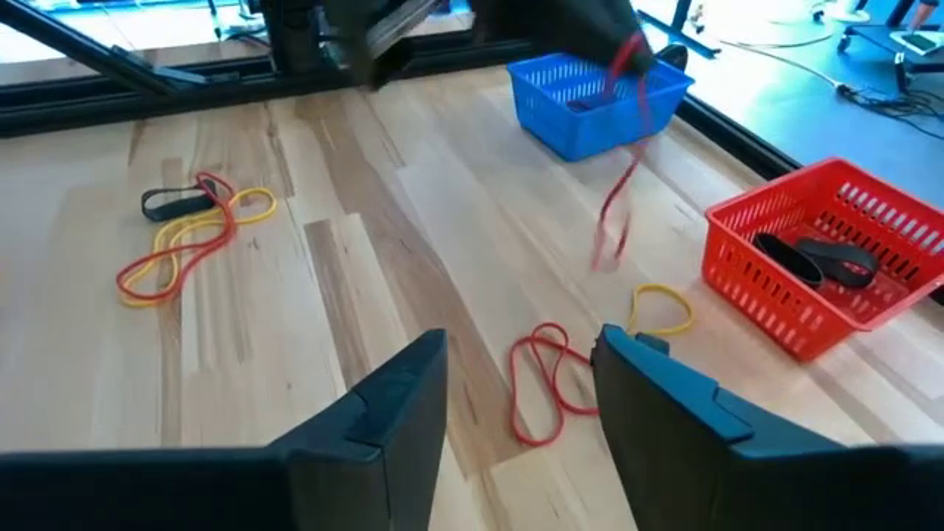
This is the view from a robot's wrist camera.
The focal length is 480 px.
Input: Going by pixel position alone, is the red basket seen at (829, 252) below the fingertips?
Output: No.
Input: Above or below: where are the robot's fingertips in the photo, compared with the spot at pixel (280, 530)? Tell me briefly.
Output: In the photo, the robot's fingertips are above the spot at pixel (280, 530).
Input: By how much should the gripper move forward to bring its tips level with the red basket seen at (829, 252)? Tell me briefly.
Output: 23.1 cm forward.
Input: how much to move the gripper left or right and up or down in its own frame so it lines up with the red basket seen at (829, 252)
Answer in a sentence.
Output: The gripper should go 24.2 cm to the right and 5.7 cm down.
